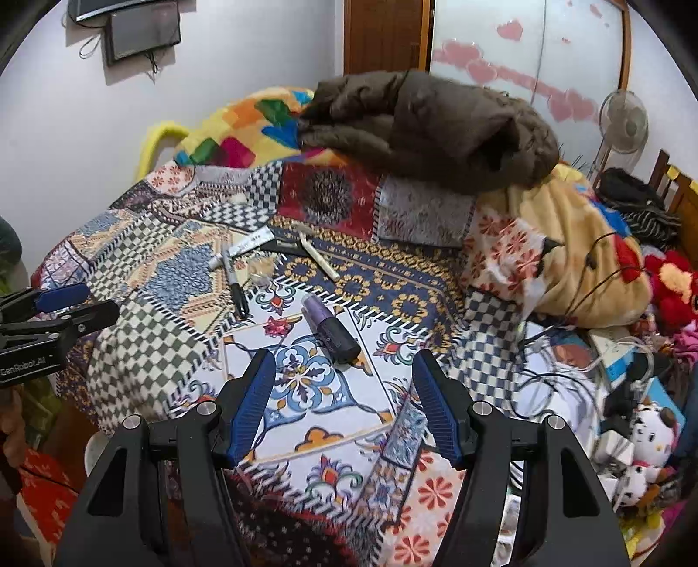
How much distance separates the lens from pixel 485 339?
33.8 centimetres

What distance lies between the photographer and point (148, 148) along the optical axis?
91.8cm

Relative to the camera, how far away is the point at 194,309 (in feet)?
0.976

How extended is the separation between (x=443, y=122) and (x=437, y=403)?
314 millimetres

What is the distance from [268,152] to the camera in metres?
0.593

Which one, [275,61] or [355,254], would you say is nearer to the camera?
[355,254]

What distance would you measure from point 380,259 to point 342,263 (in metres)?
0.050

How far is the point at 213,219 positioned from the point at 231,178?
20.8 centimetres

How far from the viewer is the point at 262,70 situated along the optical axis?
1354 mm

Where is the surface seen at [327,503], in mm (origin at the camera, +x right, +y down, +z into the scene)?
(-11, 175, 168)

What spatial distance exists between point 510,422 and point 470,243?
34.5 centimetres

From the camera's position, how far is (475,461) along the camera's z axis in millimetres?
52

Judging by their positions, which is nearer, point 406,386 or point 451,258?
point 406,386

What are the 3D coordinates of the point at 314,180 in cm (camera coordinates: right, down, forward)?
(-4.8, -19.5, 45.8)

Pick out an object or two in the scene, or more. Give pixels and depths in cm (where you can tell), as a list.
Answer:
- fan (624,122)
- purple bottle (331,327): 25.5 cm
- marker (235,284): 31.2 cm

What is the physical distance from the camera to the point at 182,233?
0.411 m

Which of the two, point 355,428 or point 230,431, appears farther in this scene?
point 355,428

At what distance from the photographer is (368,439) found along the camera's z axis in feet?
0.671
